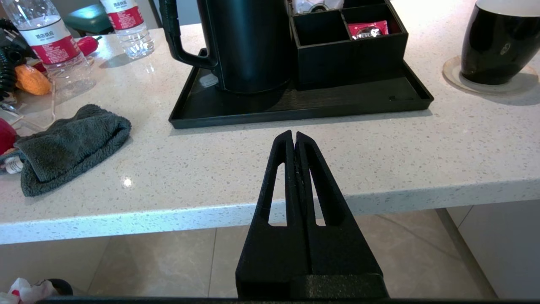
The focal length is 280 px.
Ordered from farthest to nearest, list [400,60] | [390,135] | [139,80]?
[139,80] → [400,60] → [390,135]

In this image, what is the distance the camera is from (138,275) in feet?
3.91

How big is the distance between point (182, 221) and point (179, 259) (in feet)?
3.44

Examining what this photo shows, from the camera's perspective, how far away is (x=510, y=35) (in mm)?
331

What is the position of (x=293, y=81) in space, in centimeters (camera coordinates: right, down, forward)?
(3.8, -12.5, 45.3)

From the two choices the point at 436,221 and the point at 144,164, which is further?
the point at 436,221

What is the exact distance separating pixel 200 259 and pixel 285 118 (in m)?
1.03

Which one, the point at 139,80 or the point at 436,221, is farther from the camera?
the point at 436,221

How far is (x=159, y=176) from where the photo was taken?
1.074ft

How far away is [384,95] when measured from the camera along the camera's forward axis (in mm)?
397

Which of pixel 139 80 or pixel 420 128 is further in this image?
pixel 139 80

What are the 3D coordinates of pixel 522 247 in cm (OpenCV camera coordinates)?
(74.3, 26.7, 80.3)

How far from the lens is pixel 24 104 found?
0.49m

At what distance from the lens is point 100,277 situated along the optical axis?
120.7 centimetres

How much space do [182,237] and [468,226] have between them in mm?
1204

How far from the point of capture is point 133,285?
1.17 metres

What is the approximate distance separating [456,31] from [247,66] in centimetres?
42.3

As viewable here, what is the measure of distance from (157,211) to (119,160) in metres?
0.11

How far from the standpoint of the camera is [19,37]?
1.642ft

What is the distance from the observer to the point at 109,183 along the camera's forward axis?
1.082 feet

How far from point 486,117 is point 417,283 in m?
0.92

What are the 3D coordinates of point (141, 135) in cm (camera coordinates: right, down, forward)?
(-18.5, -3.1, 39.1)

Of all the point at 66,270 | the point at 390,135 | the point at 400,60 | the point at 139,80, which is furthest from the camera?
the point at 66,270
